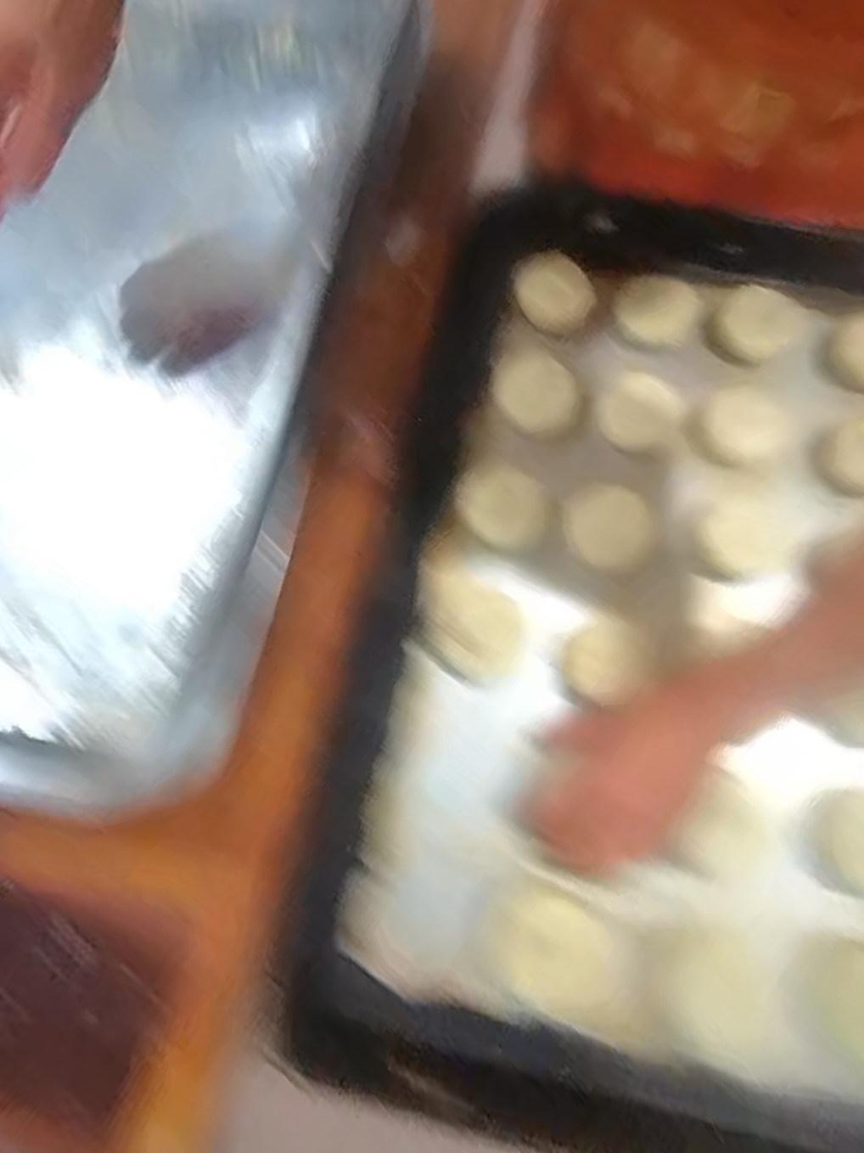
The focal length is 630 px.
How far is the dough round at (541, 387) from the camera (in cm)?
47.9
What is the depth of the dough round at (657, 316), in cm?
50.2
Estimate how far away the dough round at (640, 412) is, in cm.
49.1
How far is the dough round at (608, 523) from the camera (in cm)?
45.6
